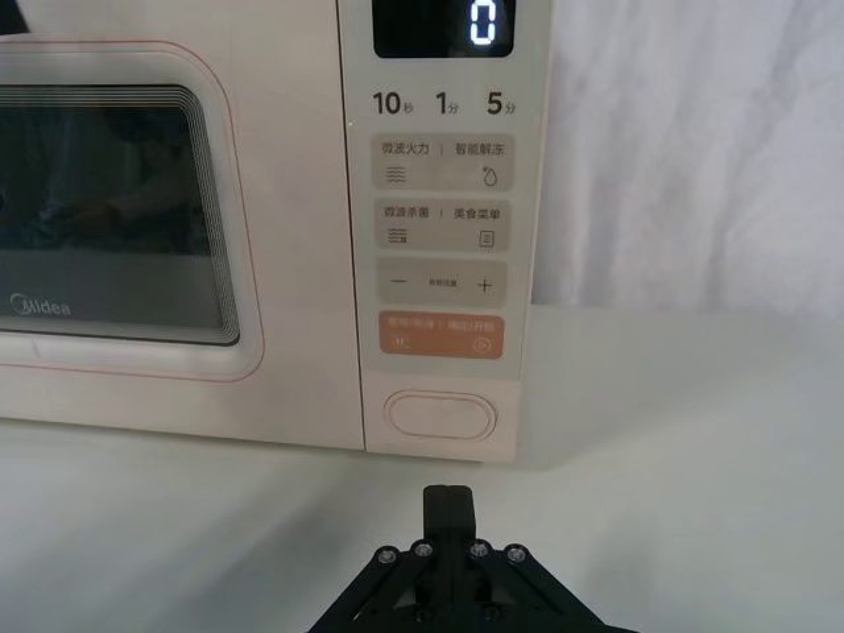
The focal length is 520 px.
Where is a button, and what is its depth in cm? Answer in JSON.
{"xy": [439, 416], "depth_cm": 26.4}
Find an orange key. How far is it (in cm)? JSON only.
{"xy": [439, 334], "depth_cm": 24.3}
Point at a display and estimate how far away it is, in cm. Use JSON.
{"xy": [442, 24], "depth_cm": 18.9}
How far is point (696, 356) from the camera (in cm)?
40.2
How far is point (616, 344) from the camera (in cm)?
41.9
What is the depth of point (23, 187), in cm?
24.8
